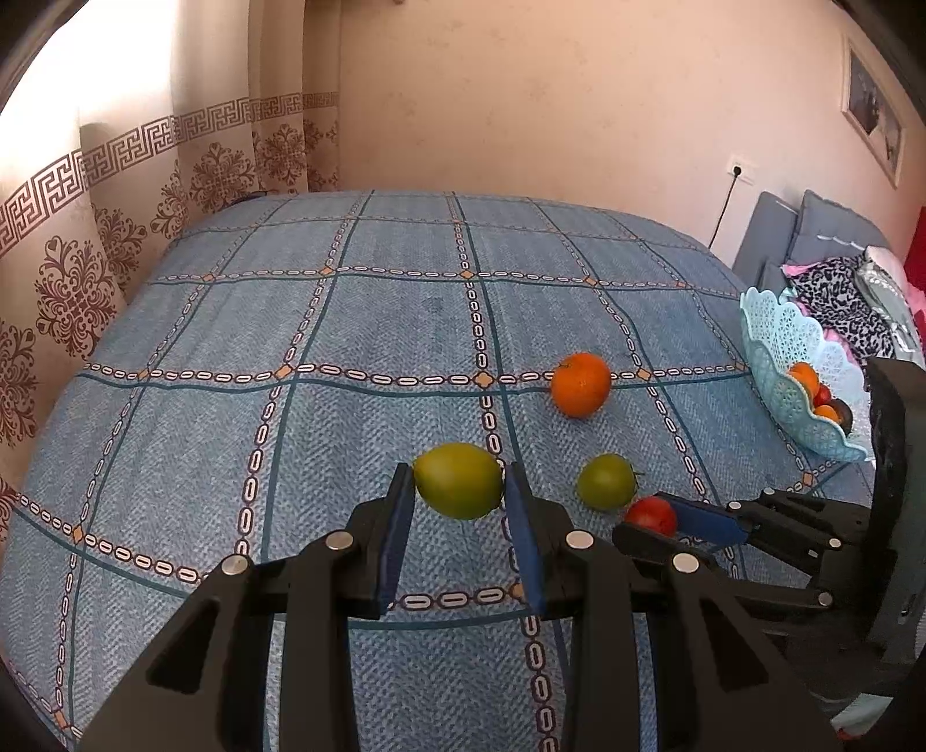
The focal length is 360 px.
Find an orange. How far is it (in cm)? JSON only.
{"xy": [580, 384], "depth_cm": 19.1}
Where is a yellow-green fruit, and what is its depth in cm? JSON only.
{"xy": [458, 479], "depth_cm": 11.4}
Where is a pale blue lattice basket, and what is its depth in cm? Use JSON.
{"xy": [760, 309], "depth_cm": 26.6}
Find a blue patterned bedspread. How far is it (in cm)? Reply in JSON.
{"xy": [304, 343], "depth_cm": 22.5}
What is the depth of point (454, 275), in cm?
31.0
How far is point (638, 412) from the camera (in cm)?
21.8
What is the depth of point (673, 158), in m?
0.943
